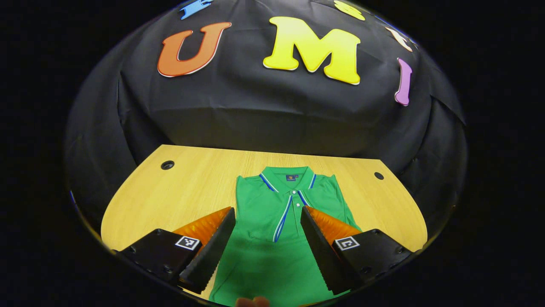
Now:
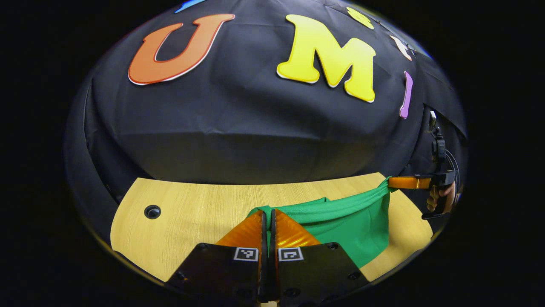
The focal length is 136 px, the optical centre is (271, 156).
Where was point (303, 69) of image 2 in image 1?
[284, 60]
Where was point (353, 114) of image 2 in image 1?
[335, 94]
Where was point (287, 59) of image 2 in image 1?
[270, 54]
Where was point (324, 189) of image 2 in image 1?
[311, 162]
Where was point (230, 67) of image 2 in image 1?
[230, 63]
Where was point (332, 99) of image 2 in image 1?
[311, 81]
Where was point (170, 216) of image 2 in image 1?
[179, 168]
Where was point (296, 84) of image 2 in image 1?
[280, 71]
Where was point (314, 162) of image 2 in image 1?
[301, 135]
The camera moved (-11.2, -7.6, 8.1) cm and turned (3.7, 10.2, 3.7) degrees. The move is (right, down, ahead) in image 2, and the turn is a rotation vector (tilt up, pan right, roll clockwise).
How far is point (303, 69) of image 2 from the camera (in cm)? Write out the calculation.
Same point in image 1: (284, 60)
Lens distortion: too large to triangulate
Depth ≈ 25.1 cm
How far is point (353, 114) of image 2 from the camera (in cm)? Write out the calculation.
Same point in image 1: (335, 94)
Lens distortion: too large to triangulate
Depth ≈ 32.8 cm
